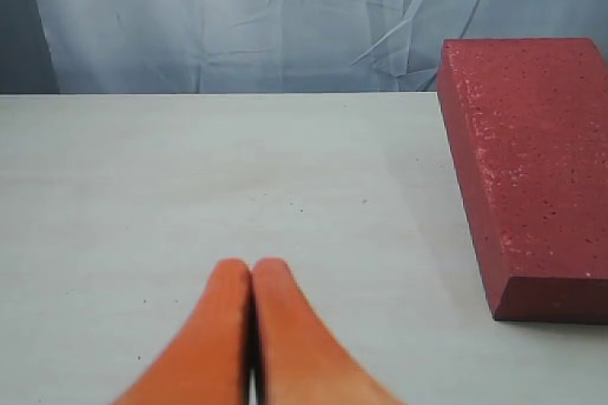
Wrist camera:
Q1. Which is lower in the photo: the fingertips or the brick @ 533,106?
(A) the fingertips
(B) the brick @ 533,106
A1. (A) the fingertips

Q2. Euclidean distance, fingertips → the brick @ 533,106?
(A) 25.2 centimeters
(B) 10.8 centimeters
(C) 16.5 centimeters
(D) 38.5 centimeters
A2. (D) 38.5 centimeters

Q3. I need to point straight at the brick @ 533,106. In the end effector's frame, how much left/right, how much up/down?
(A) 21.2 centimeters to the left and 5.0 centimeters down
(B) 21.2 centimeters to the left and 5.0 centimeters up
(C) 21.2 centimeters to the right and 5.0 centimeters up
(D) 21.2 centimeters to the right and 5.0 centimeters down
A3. (D) 21.2 centimeters to the right and 5.0 centimeters down

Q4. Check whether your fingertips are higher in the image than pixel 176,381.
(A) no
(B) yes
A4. (B) yes

